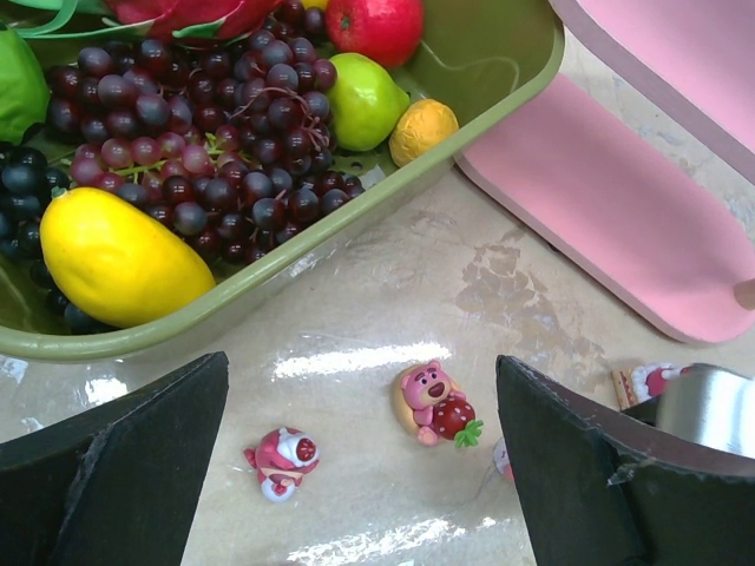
the strawberry at (454, 423) distance from the red-white toy at (287, 454): 12cm
the strawberry at (454, 423) width estimate: 4cm
viewer distance to the red-white toy at (287, 454): 28cm
